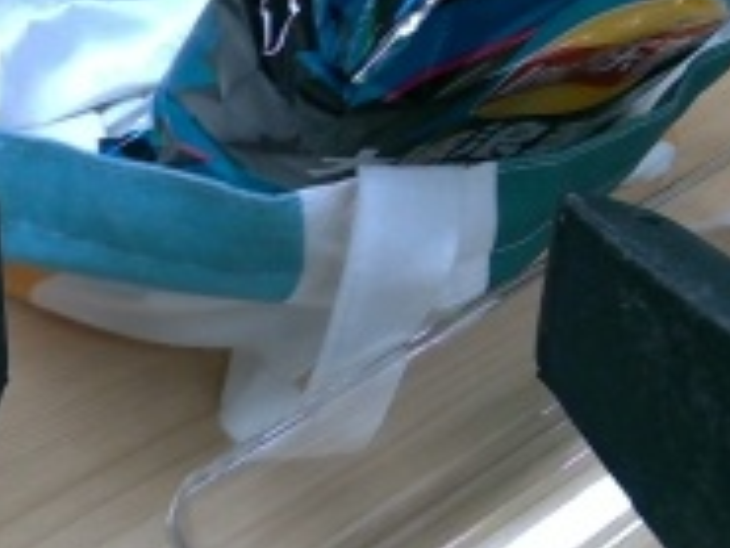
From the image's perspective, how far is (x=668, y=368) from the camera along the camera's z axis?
0.287 feet

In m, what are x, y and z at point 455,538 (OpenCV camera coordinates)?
(0.023, 0.073, 0.255)

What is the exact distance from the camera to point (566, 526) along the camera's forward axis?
261 millimetres

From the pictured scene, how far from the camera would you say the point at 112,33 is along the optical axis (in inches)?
13.33

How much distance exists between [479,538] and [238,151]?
129 millimetres

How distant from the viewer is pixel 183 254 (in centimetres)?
19.5

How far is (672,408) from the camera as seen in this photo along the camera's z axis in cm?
8.8

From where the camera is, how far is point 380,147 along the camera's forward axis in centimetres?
21.0

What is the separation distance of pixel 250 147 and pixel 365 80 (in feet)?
0.230

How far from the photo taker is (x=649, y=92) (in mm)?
230

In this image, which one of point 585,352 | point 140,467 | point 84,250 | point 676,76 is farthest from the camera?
point 140,467

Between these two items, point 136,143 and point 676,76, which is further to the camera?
point 136,143

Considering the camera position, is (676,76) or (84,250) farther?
(676,76)

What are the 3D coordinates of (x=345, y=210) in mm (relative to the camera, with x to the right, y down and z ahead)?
(-5, -14, 192)

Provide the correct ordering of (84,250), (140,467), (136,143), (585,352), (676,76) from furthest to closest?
(136,143), (140,467), (676,76), (84,250), (585,352)

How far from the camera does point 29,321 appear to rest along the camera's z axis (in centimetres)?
28.6

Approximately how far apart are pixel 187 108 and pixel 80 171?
0.087 meters

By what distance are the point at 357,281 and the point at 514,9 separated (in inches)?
2.53

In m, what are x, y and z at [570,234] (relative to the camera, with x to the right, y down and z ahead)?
(0.022, -0.005, 0.103)

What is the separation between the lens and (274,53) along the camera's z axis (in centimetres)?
21.4

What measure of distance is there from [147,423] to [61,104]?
0.452 feet

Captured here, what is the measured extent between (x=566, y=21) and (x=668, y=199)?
0.613 ft

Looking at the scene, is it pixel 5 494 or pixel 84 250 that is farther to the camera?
pixel 5 494
